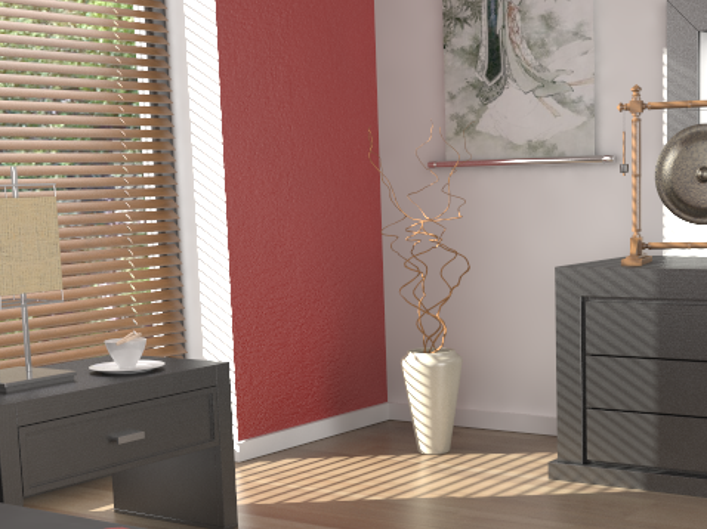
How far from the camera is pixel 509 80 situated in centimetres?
432

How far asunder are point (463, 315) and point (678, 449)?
121cm

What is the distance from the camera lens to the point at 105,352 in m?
3.90

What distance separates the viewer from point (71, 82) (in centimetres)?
382

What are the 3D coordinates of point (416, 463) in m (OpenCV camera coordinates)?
(0.19, 0.61, 3.97)

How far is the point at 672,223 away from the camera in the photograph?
4.02 meters

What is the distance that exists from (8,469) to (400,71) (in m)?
2.32

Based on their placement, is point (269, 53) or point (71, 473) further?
point (269, 53)

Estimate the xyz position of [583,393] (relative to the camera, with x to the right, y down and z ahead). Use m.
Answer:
(0.64, 0.36, 3.63)

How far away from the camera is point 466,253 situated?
4487mm

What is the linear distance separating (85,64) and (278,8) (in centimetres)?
67

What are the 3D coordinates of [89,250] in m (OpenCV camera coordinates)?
(-0.78, -0.04, 3.95)

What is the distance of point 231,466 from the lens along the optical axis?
129 inches

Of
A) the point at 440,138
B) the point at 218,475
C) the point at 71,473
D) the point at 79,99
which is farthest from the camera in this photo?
the point at 440,138

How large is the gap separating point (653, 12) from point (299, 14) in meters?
1.12

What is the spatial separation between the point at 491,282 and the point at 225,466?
1479mm

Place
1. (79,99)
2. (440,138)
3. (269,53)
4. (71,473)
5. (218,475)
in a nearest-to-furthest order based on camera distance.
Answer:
1. (71,473)
2. (218,475)
3. (79,99)
4. (269,53)
5. (440,138)

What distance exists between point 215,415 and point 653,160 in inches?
65.3

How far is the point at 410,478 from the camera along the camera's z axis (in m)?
3.77

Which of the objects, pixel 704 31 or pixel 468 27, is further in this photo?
pixel 468 27

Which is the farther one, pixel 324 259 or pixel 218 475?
pixel 324 259

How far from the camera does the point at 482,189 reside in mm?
4433

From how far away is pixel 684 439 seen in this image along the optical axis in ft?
11.3
